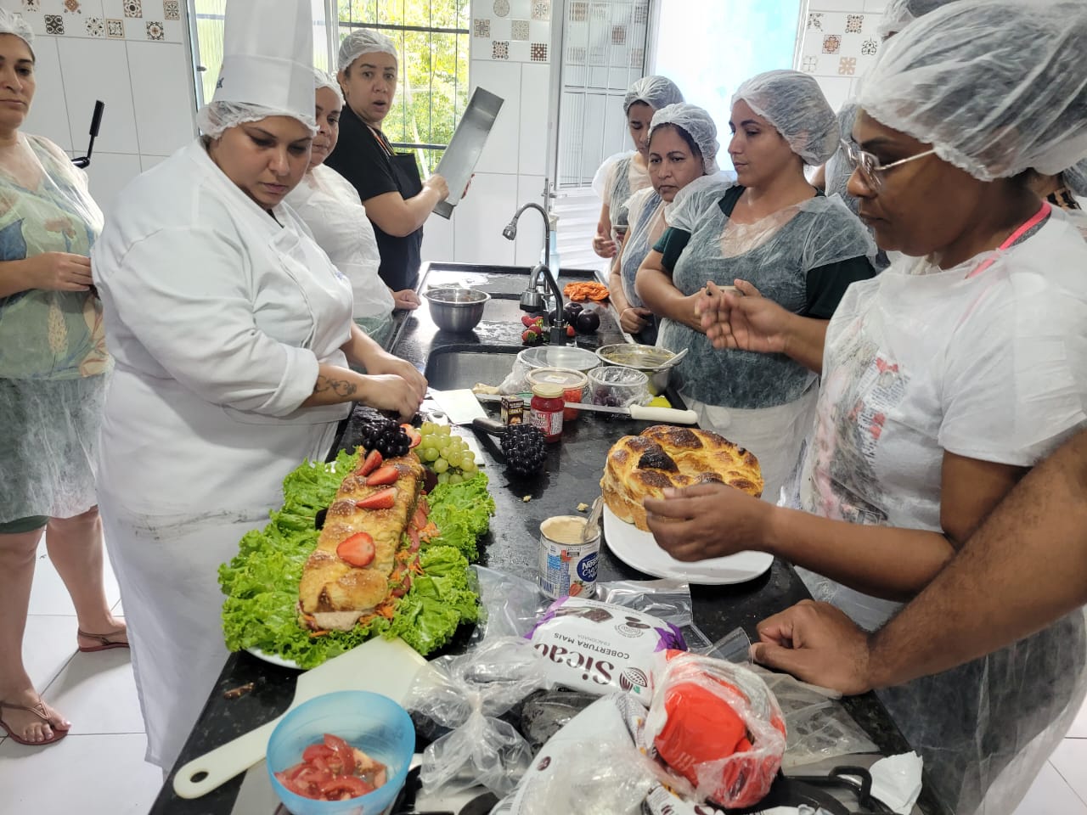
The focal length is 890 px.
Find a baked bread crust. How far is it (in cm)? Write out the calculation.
Location: (346, 520)
Opposite edges: (319, 618), (411, 453)
Size in pixels = √((411 − 319)² + (618 − 453)²) = 189 px
Physical size ≈ 25.6 cm
Depth = focal length × physical size / size in pixels = 890 × 25.6 / 189 = 120.6 cm
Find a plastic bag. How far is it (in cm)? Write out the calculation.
Location: (715, 728)
Opposite edges: (666, 653), (762, 798)
Size in pixels = √((762 − 666)² + (798 − 653)²) = 174 px
Physical size ≈ 17.8 cm
Depth = focal length × physical size / size in pixels = 890 × 17.8 / 174 = 91.0 cm
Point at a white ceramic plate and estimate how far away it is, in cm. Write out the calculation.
Location: (672, 567)
Opposite edges: (605, 539), (757, 576)
Size in pixels = √((757 − 605)² + (576 − 539)²) = 156 px
Physical size ≈ 23.8 cm
Depth = focal length × physical size / size in pixels = 890 × 23.8 / 156 = 135.8 cm
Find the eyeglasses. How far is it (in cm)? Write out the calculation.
Location: (874, 164)
Opposite edges: (849, 162), (934, 152)
Size in pixels = √((934 − 849)² + (162 − 152)²) = 86 px
Physical size ≈ 11.2 cm
Depth = focal length × physical size / size in pixels = 890 × 11.2 / 86 = 115.9 cm
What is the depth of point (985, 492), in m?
1.068
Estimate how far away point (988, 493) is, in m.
1.066
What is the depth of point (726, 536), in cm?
116.9
